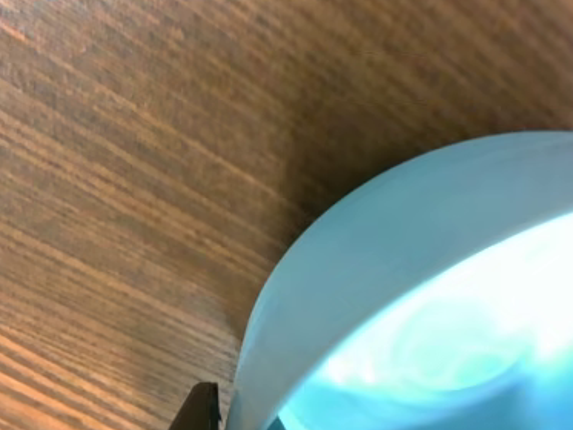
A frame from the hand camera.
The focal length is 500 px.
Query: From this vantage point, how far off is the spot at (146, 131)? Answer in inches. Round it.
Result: 4 in
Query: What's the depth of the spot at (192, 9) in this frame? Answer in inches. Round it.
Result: 3 in
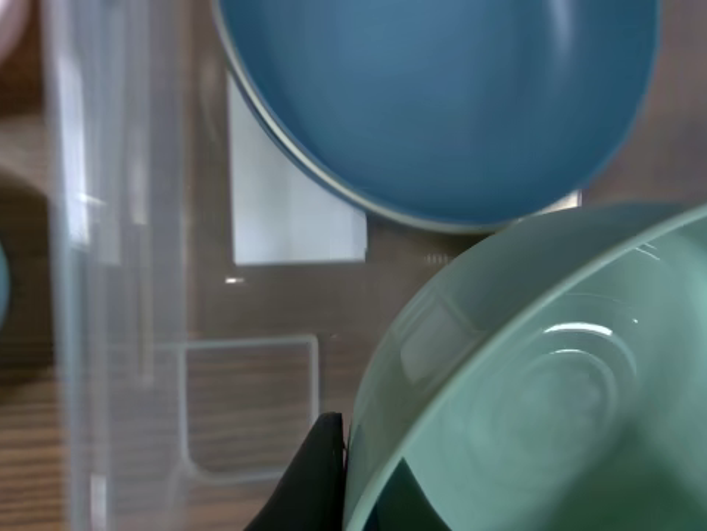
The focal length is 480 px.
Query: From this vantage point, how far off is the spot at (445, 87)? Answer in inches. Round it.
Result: 10 in
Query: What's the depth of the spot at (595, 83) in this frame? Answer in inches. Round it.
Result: 9 in
